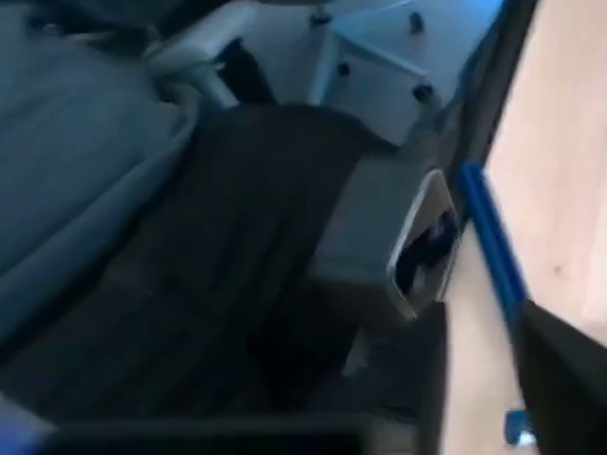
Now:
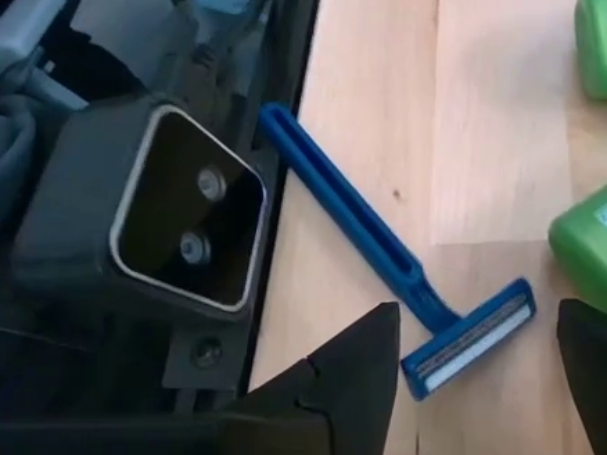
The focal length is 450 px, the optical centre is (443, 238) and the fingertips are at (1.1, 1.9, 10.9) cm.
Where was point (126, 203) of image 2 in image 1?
[404, 237]
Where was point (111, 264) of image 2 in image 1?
[390, 277]
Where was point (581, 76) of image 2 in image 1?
out of view
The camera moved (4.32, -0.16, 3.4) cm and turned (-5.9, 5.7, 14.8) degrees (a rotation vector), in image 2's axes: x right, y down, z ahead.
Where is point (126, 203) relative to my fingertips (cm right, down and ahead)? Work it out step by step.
Same point in image 1: (404, 237)
Lens distortion: small
Without the rotation = (404, 237) rotated by (5.9, -5.7, -14.8) degrees = (354, 207)
Disparity in x = 354 − 126 = 228 px
Pixels from centre = 354 − 443 = -89 px
Depth = (focal length × move right − pixels from centre × move ahead) / disparity = (450 × 4.32 − (-89) × 3.4) / 228 = (1944 − (-302.6)) / 228 = 2246.6 / 228 = 9.9 cm
Right of the camera = (x − centre x) × depth / focal length = (126 − 443) × 9.9 / 450 = -7.0 cm
Down from the camera = (y − centre y) × depth / focal length = (203 − 238) × 9.9 / 450 = -0.8 cm
Offset = (right, down, depth) − fingertips = (-7.0, -0.8, 9.9) − (1.1, 1.9, 10.9) = (-8.1, -2.7, -1.0) cm
Between the fingers? no
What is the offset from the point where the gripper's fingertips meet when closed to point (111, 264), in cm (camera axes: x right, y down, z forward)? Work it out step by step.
Same point in image 1: (390, 277)
Lens distortion: small
Without the rotation = (390, 277) rotated by (5.9, -5.7, -14.8) degrees = (351, 249)
Disparity in x = 351 − 111 = 240 px
Pixels from centre = 351 − 443 = -92 px
Depth = (focal length × move right − pixels from centre × move ahead) / disparity = (450 × 4.32 − (-92) × 3.4) / 240 = (1944 − (-312.8)) / 240 = 2256.8 / 240 = 9.4 cm
Right of the camera = (x − centre x) × depth / focal length = (111 − 443) × 9.4 / 450 = -6.9 cm
Down from the camera = (y − centre y) × depth / focal length = (264 − 238) × 9.4 / 450 = 0.5 cm
Offset = (right, down, depth) − fingertips = (-6.9, 0.5, 9.4) − (1.1, 1.9, 10.9) = (-8.0, -1.4, -1.5) cm
Between the fingers? no
